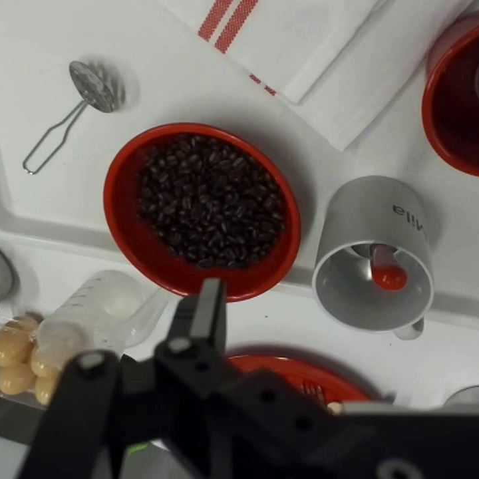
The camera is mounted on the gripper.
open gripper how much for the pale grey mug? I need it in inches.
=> 3.0
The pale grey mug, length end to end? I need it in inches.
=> 4.7
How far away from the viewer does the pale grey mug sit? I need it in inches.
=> 13.6
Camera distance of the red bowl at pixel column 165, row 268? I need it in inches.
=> 17.2
